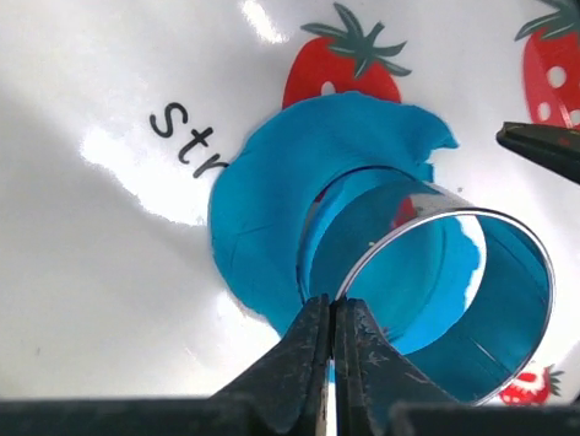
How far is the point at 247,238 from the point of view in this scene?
0.175 m

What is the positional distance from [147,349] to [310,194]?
72 mm

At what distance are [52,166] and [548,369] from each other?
0.780 feet

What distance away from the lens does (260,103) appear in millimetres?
172

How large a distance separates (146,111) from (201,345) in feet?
0.248

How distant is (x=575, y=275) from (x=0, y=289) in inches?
9.56

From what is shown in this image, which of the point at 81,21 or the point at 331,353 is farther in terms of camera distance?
the point at 81,21

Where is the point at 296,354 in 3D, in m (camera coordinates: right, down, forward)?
(0.001, 0.025, 0.096)

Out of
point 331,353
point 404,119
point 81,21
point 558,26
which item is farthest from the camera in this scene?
point 558,26

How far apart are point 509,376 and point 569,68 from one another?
14.6cm

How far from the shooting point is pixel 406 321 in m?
0.201

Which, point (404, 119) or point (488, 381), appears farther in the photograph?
point (404, 119)

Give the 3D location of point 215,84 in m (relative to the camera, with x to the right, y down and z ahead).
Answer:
(-0.022, -0.040, 0.165)

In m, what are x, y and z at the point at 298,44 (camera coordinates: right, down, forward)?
(0.003, -0.056, 0.174)

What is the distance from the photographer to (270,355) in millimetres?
97

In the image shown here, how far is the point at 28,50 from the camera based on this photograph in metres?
0.145

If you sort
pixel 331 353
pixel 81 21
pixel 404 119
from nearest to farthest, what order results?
pixel 331 353 < pixel 81 21 < pixel 404 119

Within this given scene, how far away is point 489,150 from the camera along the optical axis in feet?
0.702

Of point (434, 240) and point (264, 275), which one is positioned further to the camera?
point (434, 240)

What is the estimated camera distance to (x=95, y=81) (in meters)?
0.152

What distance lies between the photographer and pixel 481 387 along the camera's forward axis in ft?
0.536

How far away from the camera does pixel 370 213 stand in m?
0.166

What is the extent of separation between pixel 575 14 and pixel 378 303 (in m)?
0.156
